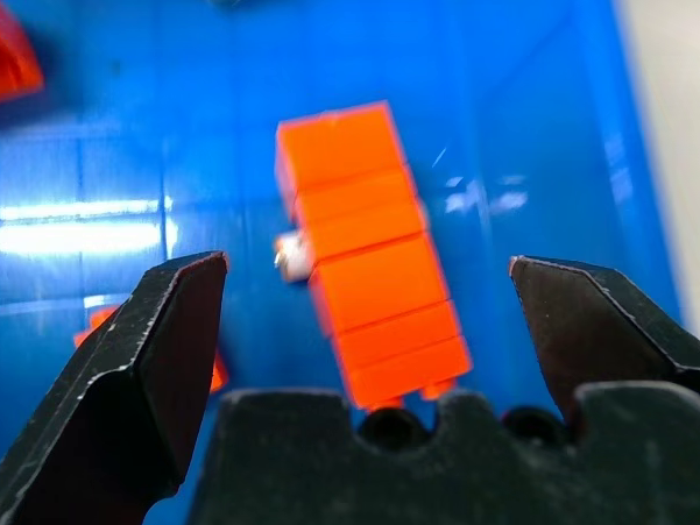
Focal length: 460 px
1. Out of the long orange block @ (367,255) and the spot at pixel (621,397), which one is the farther away?
Options: the long orange block @ (367,255) | the spot at pixel (621,397)
the long orange block @ (367,255)
2. What's the z-distance of the spot at pixel (370,403) from the camera?
Options: 53.1 cm | 24.2 cm | 11.0 cm
11.0 cm
3. Would the spot at pixel (269,200) be more than 33 cm from the camera in this shot?
Options: Yes | No
No
4. For my depth test, please say which of the spot at pixel (29,388) and the spot at pixel (570,1) is the farther object.
Options: the spot at pixel (570,1) | the spot at pixel (29,388)
the spot at pixel (570,1)
5. distance from camera to the spot at pixel (0,241)?
Options: 40.7 cm | 12.6 cm | 22.7 cm | 7.0 cm
12.6 cm
6. The spot at pixel (15,328) — depth?
Options: 31.9 cm | 51.5 cm | 19.8 cm | 12.2 cm
12.2 cm
